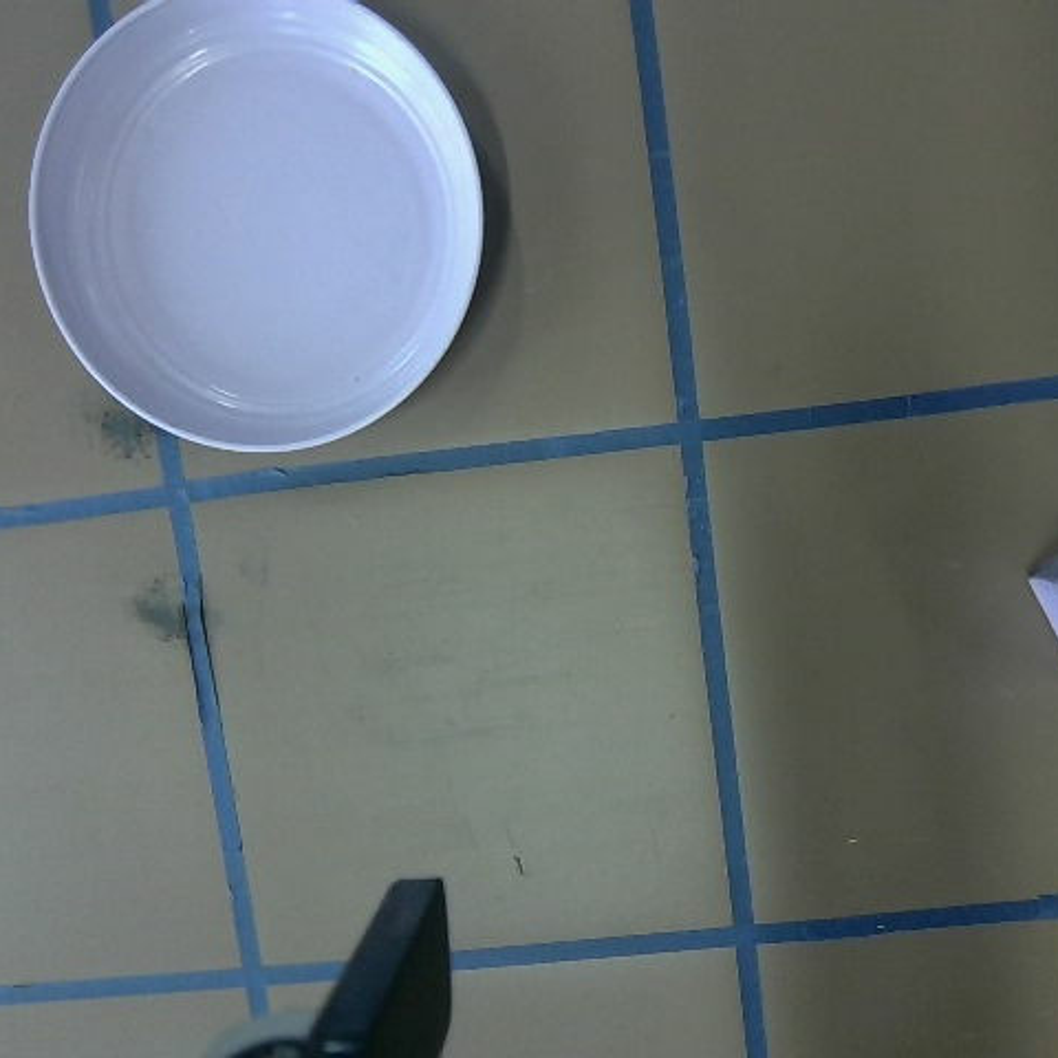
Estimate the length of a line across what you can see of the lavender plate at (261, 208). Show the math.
True size ≈ 19.7 cm
Edge pixels: (29, 227), (483, 227)
Apparent size = 483 − 29 = 454 px
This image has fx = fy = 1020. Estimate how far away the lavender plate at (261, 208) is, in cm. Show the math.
Depth = focal length × true size ÷ apparent size = 1020 × 19.7 ÷ 454 = 44.3 cm
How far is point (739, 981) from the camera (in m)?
0.48
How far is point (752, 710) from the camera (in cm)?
46.8
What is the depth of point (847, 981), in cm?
47.9
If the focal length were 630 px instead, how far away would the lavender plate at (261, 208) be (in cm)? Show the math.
Depth = focal length × true size ÷ apparent size = 630 × 19.7 ÷ 454 = 27.3 cm
